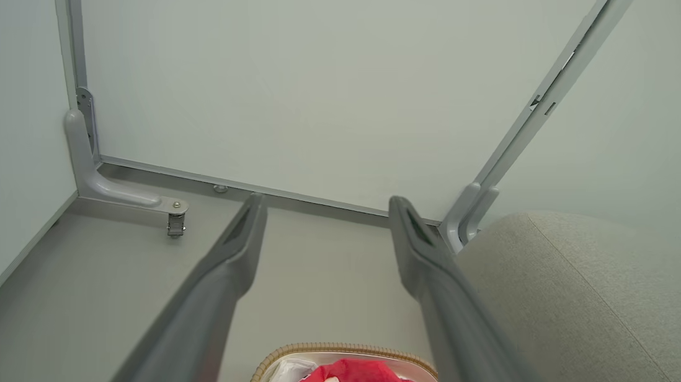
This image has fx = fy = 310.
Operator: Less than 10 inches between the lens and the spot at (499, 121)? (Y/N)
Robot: N
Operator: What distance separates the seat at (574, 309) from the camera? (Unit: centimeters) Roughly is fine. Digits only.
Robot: 46
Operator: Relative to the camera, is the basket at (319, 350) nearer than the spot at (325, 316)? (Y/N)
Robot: Y
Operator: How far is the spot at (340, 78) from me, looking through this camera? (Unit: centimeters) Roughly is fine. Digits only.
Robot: 65
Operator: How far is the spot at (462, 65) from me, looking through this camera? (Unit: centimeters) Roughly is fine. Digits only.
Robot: 67
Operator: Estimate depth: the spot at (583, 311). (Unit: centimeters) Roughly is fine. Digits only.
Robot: 45
